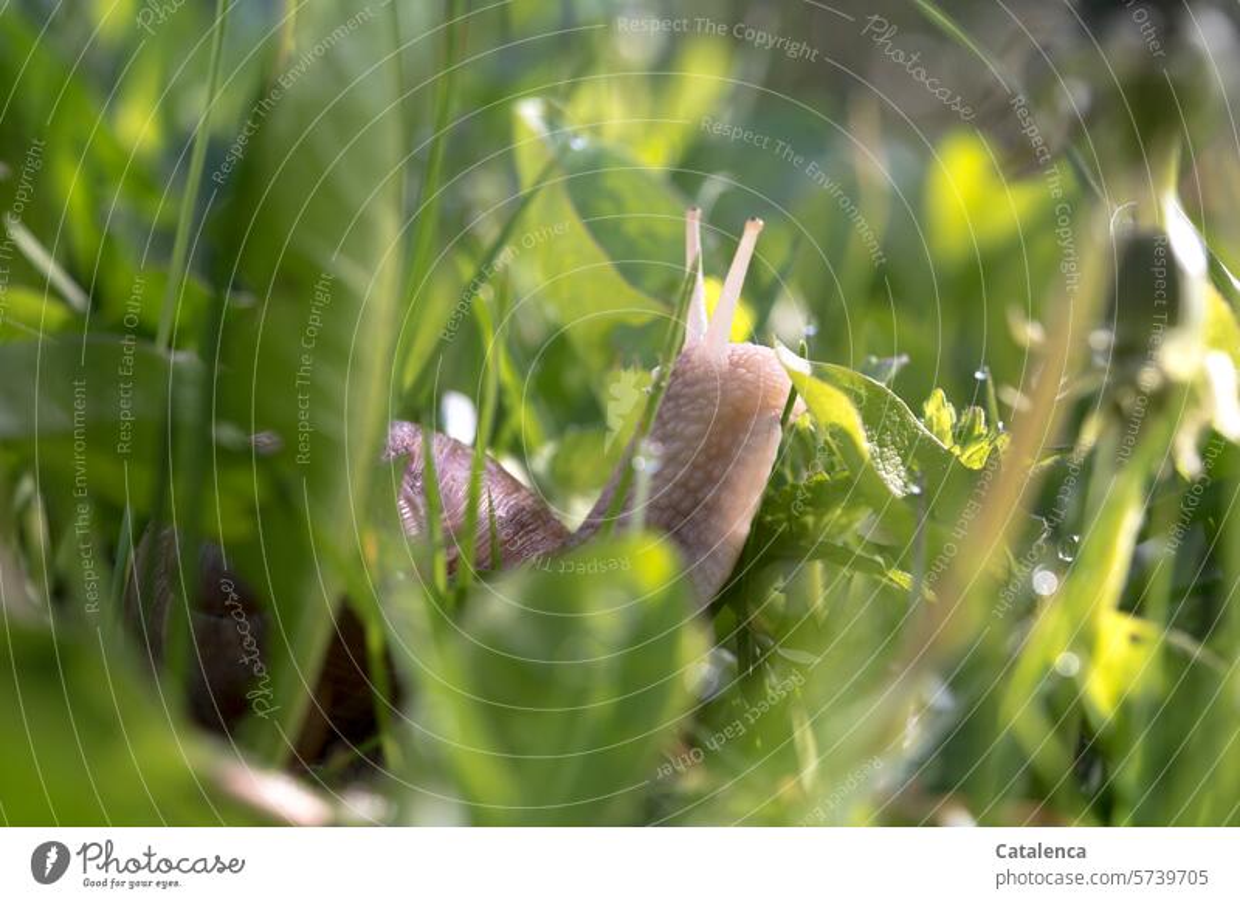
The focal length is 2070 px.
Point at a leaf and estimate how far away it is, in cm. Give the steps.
Location: (566, 683)
Edges: (479, 820), (662, 541)
Size in the image = √((662 − 479)² + (820 − 541)²) = 334 px
Physical size ≈ 3.2 cm
Depth = focal length × physical size / size in the image = 2070 × 3.2 / 334 = 19.8 cm
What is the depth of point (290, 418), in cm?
21.7
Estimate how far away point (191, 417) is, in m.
0.222
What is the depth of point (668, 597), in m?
0.198
